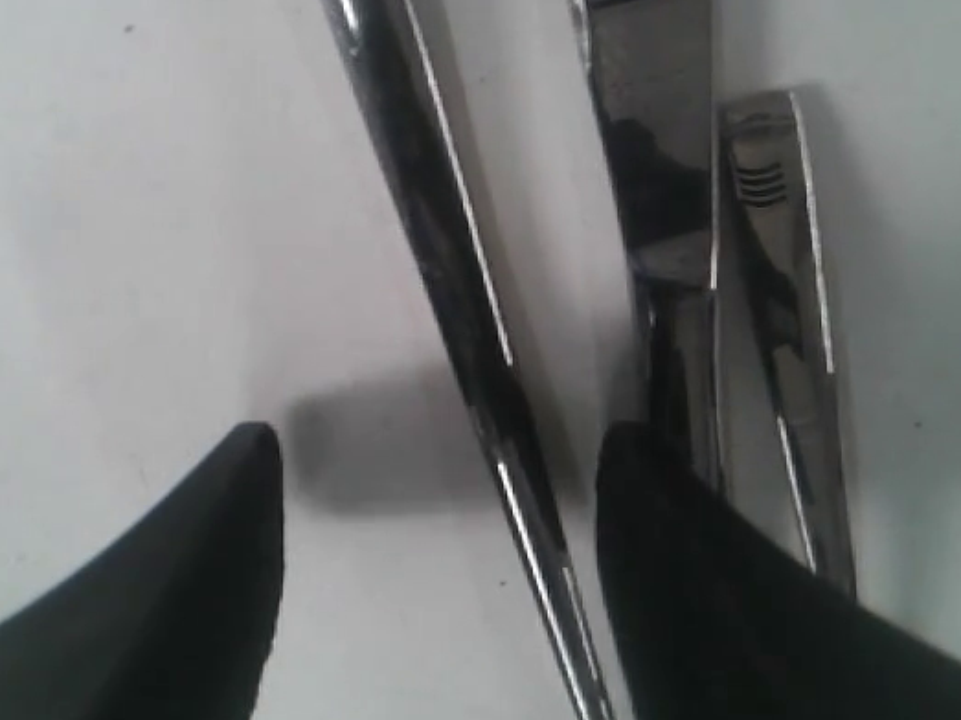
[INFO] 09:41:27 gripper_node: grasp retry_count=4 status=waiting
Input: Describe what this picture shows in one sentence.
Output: Shiny metal utensils or tools lie on a pale surface, with two dark, blurry gripper fingers reaching in from the bottom of the view.
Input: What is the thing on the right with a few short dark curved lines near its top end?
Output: It is a slim, shiny metal tool or utensil handle, though its exact type is not clear.
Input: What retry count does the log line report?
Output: The log line reports a retry count of 4.
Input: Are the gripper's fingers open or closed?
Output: Open
Input: sideways offset the point at pixel (655,52) vs gripper
Use inches. Number only. Use signs: + is right.
Output: 0.9
